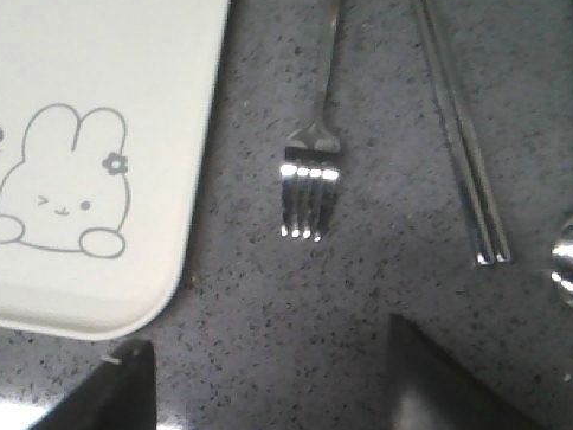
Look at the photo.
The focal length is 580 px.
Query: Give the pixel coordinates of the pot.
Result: no pot in view
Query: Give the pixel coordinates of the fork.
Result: 313,174
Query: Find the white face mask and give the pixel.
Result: not in this picture
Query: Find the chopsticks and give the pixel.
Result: 467,162
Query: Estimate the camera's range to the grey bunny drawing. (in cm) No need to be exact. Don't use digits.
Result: twenty-six centimetres
